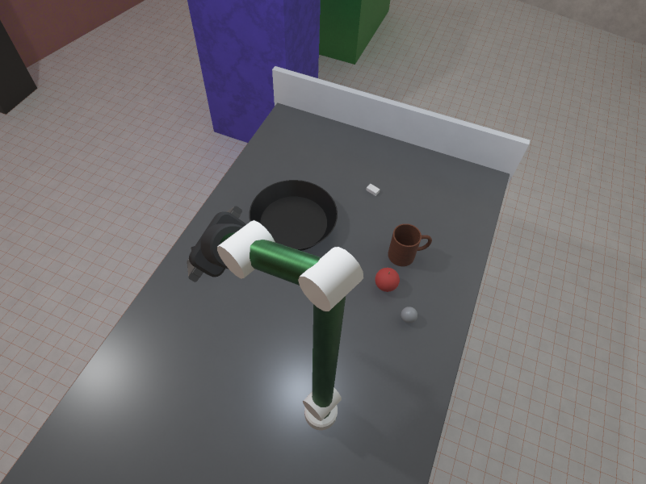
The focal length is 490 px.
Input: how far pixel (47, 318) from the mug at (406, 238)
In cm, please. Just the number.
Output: 148
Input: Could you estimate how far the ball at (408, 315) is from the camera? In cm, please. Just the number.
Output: 116
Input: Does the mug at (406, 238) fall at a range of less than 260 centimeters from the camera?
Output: Yes
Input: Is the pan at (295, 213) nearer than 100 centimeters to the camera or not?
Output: No
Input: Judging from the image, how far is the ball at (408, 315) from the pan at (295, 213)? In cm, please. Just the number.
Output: 43
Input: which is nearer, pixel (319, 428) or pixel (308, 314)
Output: pixel (319, 428)
